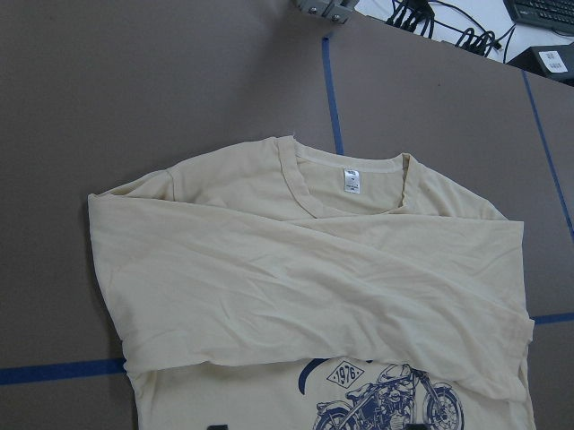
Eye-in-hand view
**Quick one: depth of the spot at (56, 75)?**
13.4 in

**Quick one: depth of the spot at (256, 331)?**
13.4 in

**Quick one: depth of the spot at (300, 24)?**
19.2 in

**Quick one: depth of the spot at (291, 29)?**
18.8 in

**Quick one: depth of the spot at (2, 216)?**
11.4 in

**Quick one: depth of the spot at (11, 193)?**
11.7 in

